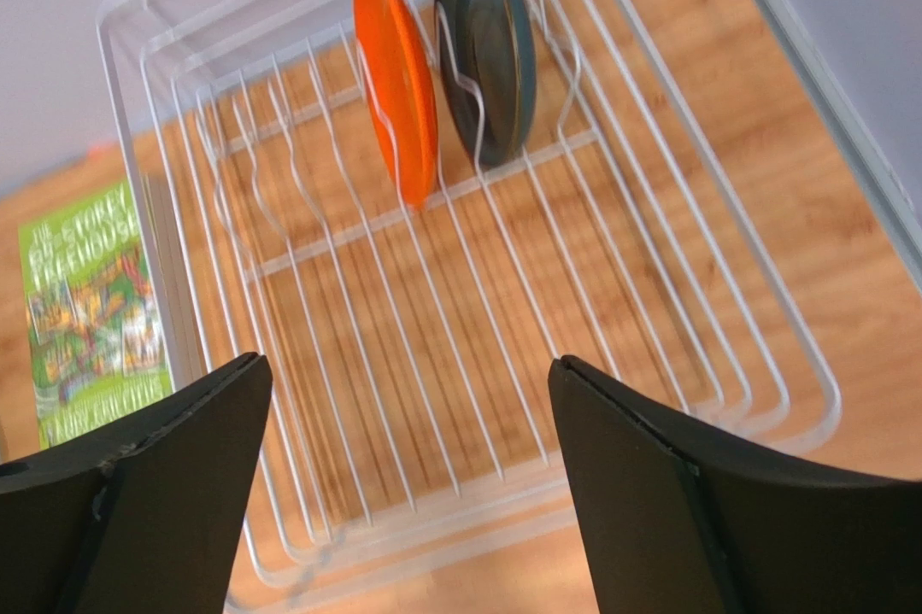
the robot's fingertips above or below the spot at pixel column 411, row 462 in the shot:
above
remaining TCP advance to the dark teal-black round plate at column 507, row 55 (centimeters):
21.1
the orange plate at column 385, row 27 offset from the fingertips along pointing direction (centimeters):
23.2
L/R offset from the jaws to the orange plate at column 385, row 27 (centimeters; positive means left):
1.2
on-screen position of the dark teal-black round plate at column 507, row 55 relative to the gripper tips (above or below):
above
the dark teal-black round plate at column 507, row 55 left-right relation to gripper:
right
